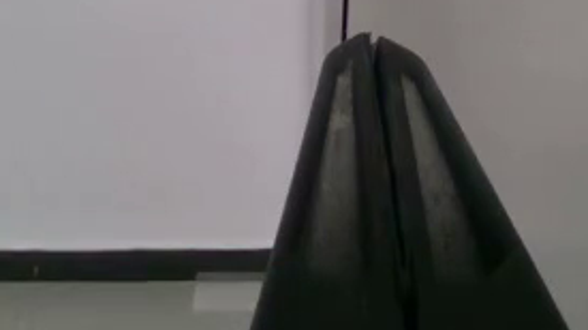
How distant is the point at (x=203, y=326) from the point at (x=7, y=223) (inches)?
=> 9.3 in
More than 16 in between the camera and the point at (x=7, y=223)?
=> yes
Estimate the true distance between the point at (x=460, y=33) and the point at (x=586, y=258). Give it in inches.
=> 8.1 in
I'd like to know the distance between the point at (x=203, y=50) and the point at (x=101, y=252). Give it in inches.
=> 11.8 in
